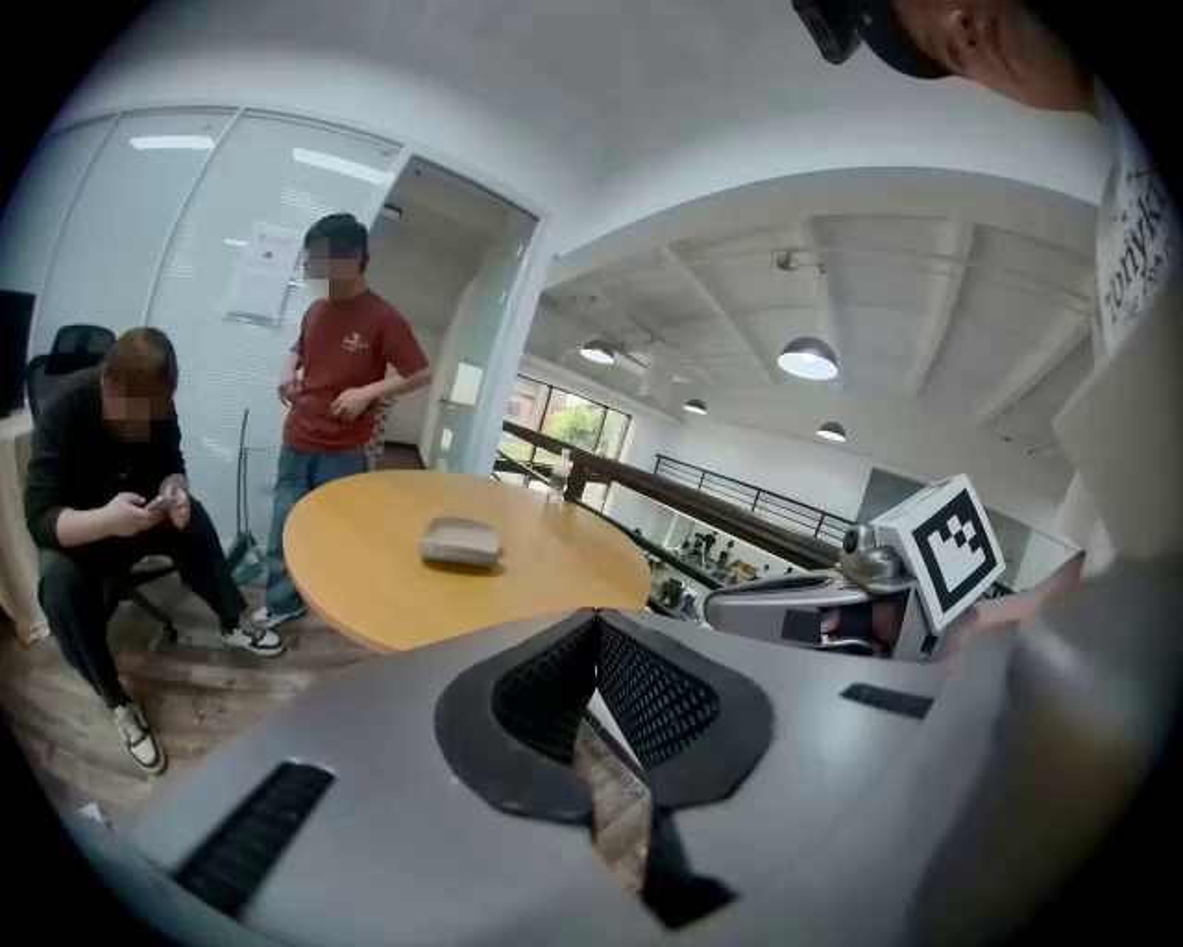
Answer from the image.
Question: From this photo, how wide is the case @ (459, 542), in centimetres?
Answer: I'd put it at 16.0cm.

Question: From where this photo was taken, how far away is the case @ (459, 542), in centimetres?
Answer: Close to 51.9cm.

